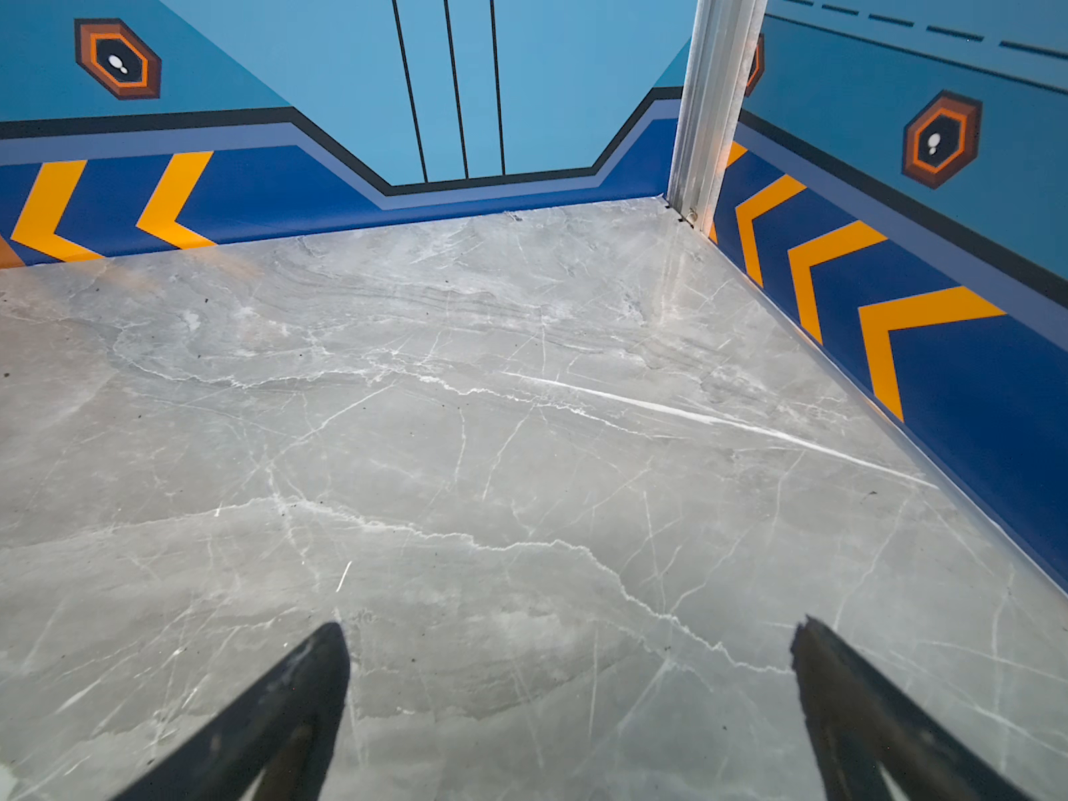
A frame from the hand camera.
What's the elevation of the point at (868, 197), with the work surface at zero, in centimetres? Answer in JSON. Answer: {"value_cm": 6.1}
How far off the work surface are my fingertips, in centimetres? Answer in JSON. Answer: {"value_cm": 8.3}
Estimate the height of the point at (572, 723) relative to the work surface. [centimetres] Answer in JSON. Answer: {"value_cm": 0.0}
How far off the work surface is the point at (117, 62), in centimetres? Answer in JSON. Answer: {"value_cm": 10.9}
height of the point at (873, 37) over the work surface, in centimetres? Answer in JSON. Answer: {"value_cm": 13.9}
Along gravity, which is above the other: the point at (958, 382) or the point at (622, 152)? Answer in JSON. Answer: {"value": "point at (622, 152)"}
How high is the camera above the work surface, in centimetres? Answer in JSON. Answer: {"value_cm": 18.5}
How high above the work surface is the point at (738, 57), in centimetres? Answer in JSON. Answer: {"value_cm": 10.6}
